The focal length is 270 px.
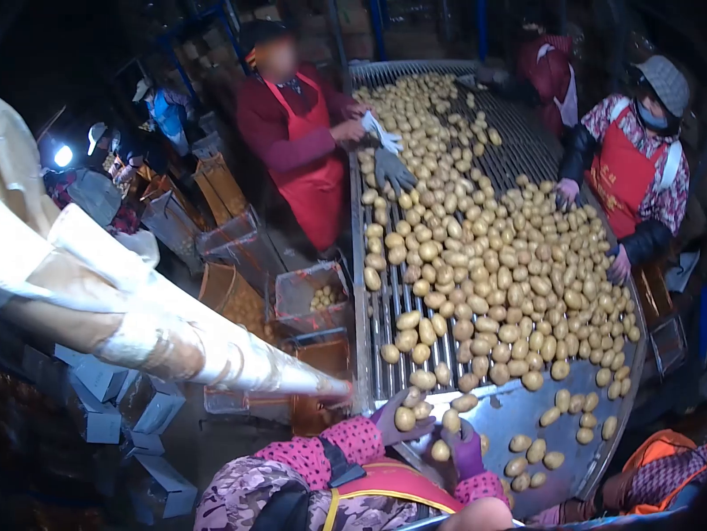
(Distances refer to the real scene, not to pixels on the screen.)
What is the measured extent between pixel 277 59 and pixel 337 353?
4.255ft

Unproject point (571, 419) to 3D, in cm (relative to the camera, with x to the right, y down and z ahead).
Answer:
(62.1, 42.8, 48.4)

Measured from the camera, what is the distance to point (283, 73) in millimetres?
779

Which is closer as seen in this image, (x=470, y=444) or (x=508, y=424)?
(x=470, y=444)

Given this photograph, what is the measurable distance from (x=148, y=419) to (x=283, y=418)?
0.949 m

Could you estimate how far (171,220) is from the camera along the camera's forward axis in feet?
4.741

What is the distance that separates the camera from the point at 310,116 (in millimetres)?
880

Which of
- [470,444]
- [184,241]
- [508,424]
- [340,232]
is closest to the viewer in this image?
[470,444]

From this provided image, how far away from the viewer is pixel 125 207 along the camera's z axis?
4.190 feet

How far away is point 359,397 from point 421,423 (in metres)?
0.164

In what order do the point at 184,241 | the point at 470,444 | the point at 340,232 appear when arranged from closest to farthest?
the point at 470,444 → the point at 340,232 → the point at 184,241

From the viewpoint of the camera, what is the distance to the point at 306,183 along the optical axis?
1.130 meters

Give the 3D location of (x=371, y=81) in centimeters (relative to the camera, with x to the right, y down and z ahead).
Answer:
(12.2, -120.8, 148.5)

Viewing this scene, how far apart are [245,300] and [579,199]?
1.552 m

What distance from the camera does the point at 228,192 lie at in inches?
71.66

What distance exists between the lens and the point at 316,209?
124.5 centimetres

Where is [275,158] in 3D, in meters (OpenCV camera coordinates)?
(-0.262, -0.366, 0.850)

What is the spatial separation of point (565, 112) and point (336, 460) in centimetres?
196.1

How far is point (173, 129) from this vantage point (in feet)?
6.789

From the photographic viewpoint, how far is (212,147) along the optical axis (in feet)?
5.679

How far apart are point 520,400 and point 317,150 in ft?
3.292
